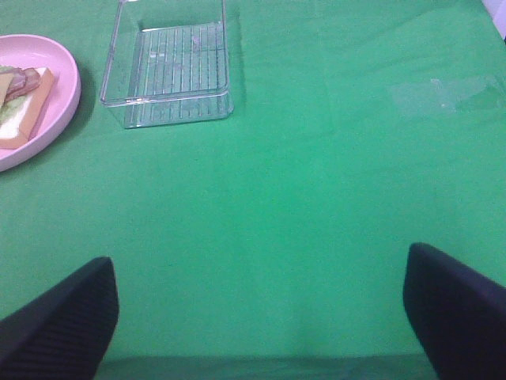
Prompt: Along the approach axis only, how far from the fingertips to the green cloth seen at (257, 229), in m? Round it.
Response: Roughly 0.22 meters.

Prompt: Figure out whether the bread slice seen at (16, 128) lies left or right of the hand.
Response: Pretty sure it's left.

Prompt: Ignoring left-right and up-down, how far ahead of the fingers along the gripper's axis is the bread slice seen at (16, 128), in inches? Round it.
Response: Estimated 12 inches.

